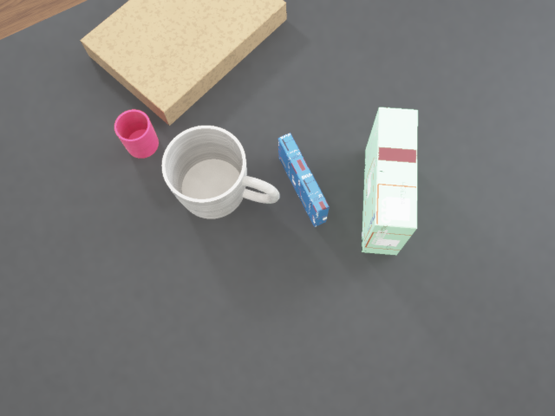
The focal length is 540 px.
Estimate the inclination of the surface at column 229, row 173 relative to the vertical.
90 degrees
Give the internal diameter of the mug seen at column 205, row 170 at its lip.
3 inches
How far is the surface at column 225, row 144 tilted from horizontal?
86 degrees
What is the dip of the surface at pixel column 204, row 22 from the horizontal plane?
0 degrees
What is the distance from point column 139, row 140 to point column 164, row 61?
4 inches
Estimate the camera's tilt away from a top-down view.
20 degrees
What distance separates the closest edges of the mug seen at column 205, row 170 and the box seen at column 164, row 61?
2 inches
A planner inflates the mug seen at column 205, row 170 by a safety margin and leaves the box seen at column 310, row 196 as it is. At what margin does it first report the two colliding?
1 inch
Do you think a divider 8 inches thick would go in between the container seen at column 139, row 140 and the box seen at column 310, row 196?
No
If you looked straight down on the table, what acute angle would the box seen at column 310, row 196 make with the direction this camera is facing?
22 degrees
